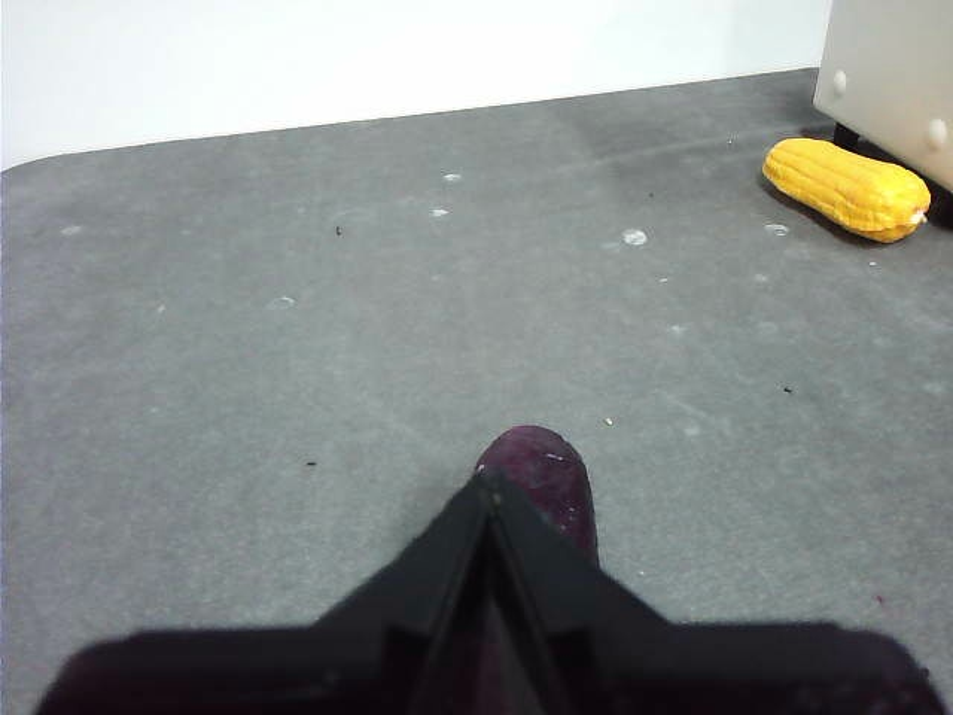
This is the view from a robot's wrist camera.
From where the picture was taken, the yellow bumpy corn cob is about 0.395 m away.
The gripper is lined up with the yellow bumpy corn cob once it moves 0.226 m right and 0.019 m up.
